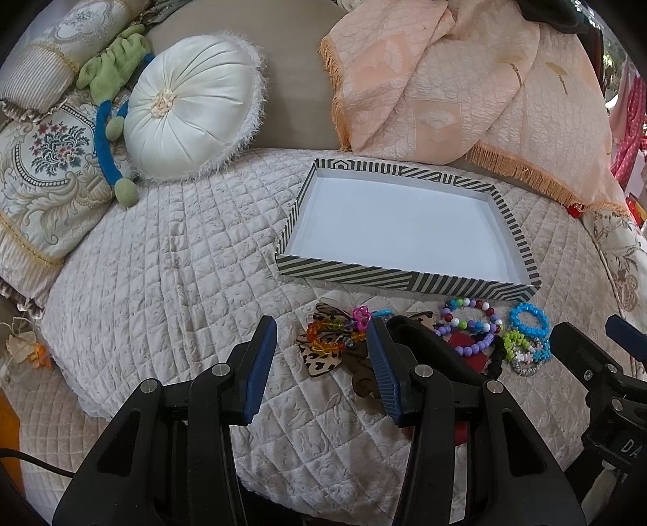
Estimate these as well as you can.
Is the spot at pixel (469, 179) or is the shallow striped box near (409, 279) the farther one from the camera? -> spot at pixel (469, 179)
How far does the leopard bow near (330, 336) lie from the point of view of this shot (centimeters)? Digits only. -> 21.9
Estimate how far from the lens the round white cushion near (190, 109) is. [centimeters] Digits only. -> 37.5
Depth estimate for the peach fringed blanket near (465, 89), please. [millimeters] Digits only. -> 335
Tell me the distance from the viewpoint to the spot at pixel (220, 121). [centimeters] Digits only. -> 39.4
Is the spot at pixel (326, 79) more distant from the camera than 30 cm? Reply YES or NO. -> YES
